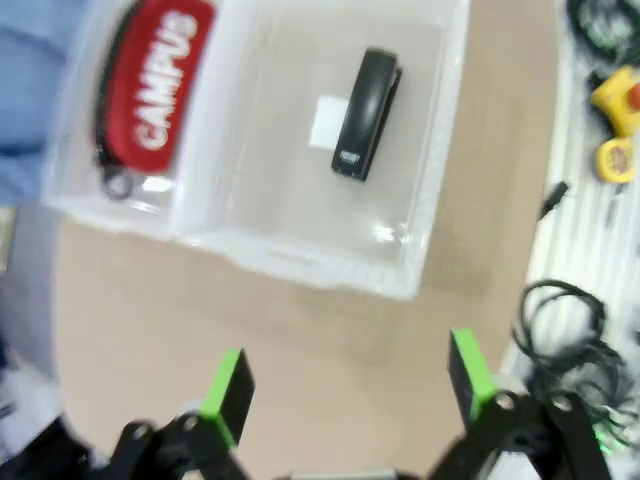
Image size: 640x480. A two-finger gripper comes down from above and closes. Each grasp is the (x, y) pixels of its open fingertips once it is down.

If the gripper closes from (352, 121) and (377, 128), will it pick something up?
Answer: No

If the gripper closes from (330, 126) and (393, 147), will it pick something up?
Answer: Yes

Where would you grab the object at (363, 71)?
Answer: [[340, 112], [392, 127]]

